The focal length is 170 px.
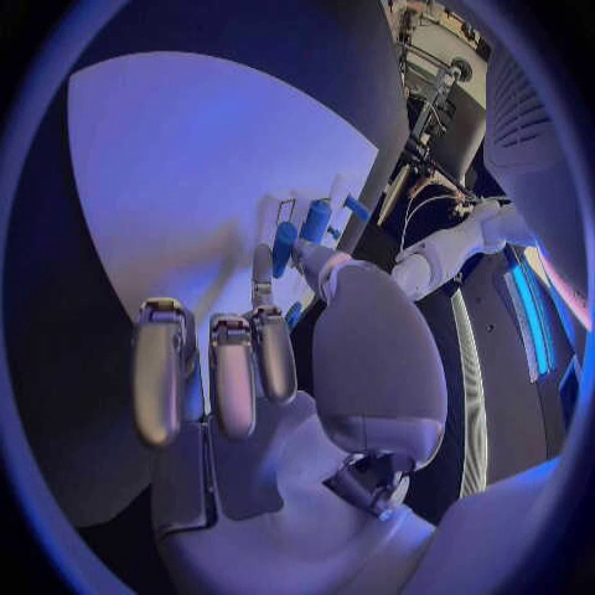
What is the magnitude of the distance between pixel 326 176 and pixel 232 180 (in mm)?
122

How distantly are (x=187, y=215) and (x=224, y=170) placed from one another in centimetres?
2.9

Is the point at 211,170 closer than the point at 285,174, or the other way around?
the point at 211,170

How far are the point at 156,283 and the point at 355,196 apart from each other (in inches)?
12.61

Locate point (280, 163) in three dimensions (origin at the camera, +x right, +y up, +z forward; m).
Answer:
(-0.010, 0.080, 0.110)

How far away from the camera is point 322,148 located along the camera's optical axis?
13.5cm

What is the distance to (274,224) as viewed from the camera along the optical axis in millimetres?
131

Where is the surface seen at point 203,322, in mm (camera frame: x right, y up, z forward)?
(-82, -19, 139)

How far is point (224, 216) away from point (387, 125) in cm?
34.5

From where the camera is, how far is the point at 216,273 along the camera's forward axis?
121mm

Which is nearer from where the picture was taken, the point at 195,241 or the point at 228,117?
the point at 228,117

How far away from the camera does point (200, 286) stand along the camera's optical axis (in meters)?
0.114

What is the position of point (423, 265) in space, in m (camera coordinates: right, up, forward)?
(0.309, 0.058, 0.327)

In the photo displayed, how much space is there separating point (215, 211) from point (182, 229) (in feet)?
0.072

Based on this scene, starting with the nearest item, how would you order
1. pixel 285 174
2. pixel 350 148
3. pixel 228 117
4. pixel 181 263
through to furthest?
pixel 228 117
pixel 181 263
pixel 285 174
pixel 350 148

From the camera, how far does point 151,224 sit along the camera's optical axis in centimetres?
6.2

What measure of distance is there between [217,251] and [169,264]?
0.117 ft

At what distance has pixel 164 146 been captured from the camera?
0.048 metres

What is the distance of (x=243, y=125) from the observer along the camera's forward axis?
0.071 m

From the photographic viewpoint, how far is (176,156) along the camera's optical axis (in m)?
0.055

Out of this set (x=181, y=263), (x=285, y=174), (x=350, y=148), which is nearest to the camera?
(x=181, y=263)

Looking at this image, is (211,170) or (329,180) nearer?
(211,170)

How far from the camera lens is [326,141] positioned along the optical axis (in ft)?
0.437
